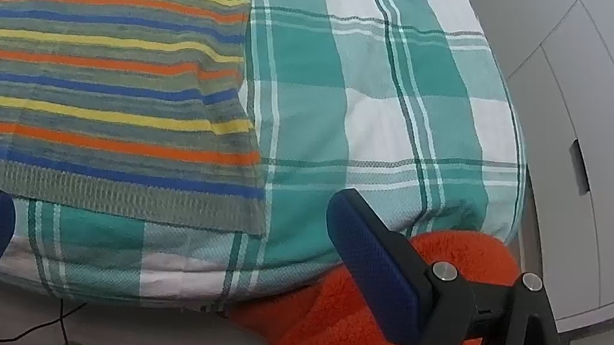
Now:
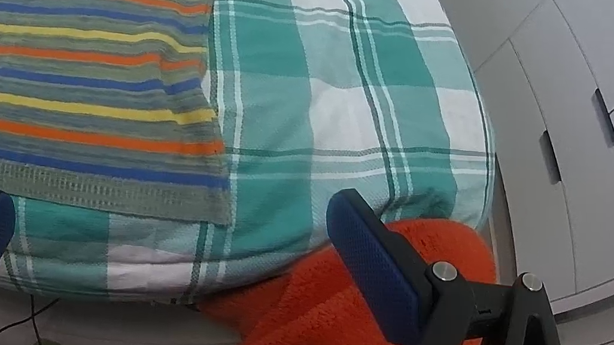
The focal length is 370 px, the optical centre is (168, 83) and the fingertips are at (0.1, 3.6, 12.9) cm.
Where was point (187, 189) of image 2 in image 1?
[223, 199]
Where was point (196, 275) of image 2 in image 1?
[228, 284]
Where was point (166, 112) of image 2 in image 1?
[203, 122]
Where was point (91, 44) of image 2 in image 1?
[129, 53]
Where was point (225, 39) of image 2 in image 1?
[262, 48]
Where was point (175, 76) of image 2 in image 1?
[212, 86]
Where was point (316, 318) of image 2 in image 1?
[345, 330]
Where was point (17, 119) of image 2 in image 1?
[53, 127]
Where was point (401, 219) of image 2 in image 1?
[432, 231]
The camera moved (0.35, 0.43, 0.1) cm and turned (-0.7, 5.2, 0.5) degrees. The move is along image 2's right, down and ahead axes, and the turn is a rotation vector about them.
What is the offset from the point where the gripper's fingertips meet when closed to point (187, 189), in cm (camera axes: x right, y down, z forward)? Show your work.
Same point in image 1: (223, 199)
Lens distortion: small
Without the rotation = (223, 199) rotated by (0.7, -5.2, -0.5) degrees = (190, 193)
Disparity in y = 193 - 189 = 4 px, too small to triangulate
Estimated depth ~ 27.8 cm
Right of the camera ~ 1.4 cm
Down from the camera ~ 8.2 cm
From the fingertips = (right, down, depth) - fingertips = (1.4, 8.2, 27.8) - (0.1, 3.6, 12.9) = (1.3, 4.6, 14.9) cm
Between the fingers? no
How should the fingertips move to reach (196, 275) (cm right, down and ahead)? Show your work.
Same point in image 1: (228, 284)
Lens distortion: too large to triangulate
Estimated depth ~ 28.7 cm
Right of the camera ~ 2.4 cm
Down from the camera ~ 16.5 cm
From the fingertips = (right, down, depth) - fingertips = (2.4, 16.5, 28.7) - (0.1, 3.6, 12.9) = (2.3, 12.9, 15.8) cm
Between the fingers? no
